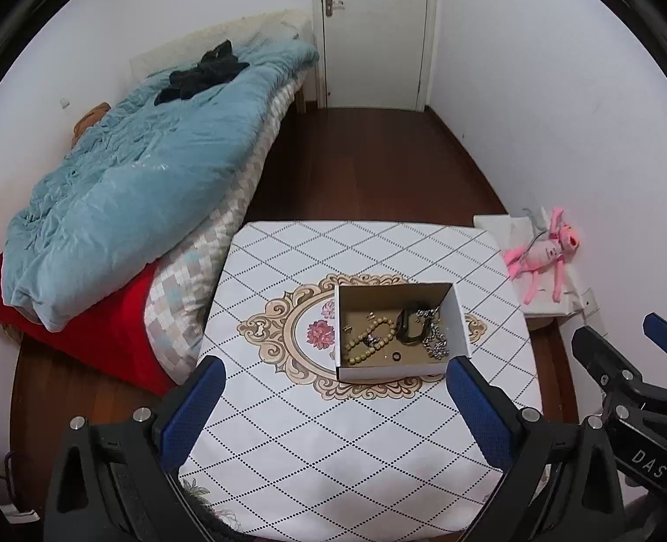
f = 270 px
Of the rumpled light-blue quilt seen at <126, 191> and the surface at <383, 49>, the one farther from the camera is the surface at <383, 49>.
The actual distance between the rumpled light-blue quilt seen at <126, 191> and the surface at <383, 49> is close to 2089 millimeters.
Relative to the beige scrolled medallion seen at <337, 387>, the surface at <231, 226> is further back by 220 millimeters.
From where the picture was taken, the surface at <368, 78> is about 1760 millimeters away.
